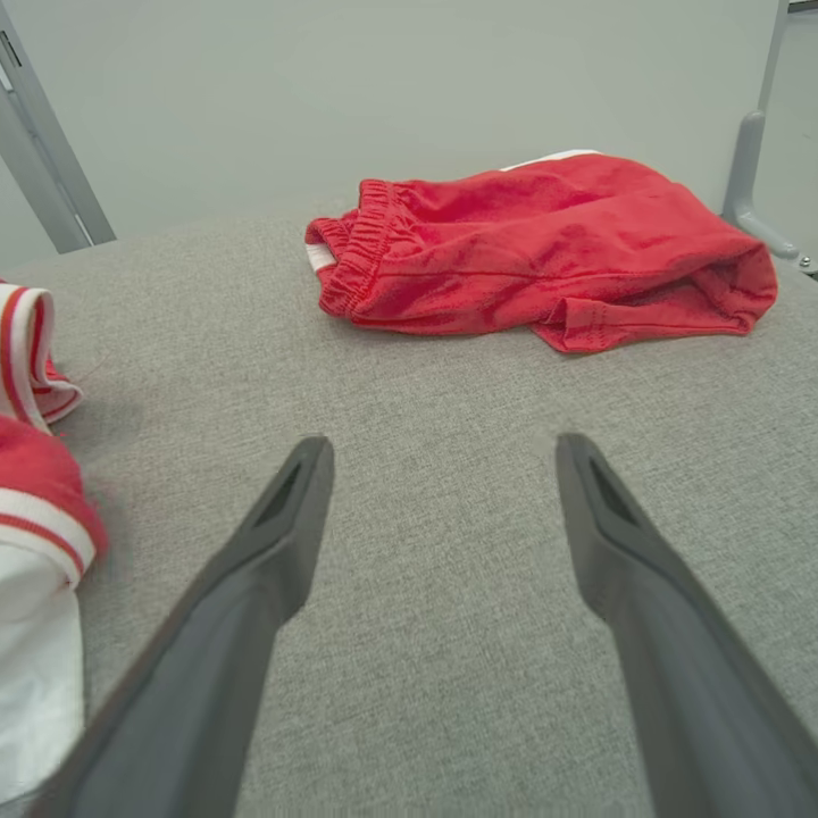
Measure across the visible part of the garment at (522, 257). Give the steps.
Actual size ≈ 18.6 cm
Edge pixels: (322, 281), (742, 232)
Size in the image = √((742 - 322)² + (281 - 232)²) = 423 px
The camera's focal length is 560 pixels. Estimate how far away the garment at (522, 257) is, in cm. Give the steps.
Depth = focal length × actual size / size in the image = 560 × 18.6 / 423 = 24.6 cm
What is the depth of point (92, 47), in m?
0.558
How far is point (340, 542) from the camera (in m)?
0.191
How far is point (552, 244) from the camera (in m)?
0.254
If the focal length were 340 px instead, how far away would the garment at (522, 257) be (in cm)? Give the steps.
Depth = focal length × actual size / size in the image = 340 × 18.6 / 423 = 15.0 cm
